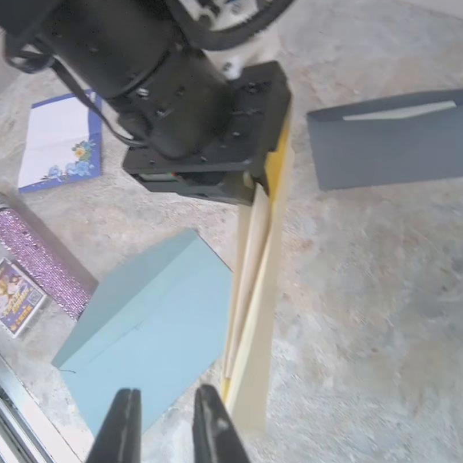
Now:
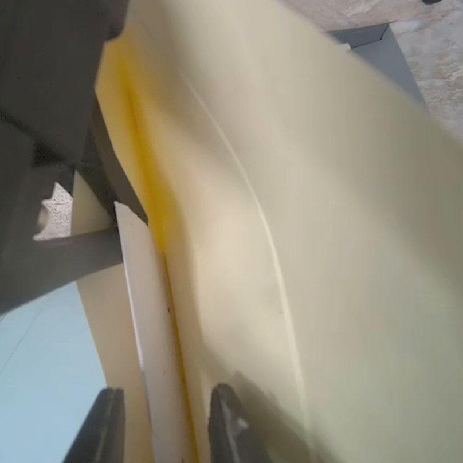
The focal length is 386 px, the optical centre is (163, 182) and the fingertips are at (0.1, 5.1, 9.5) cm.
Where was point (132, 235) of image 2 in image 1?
[259, 203]
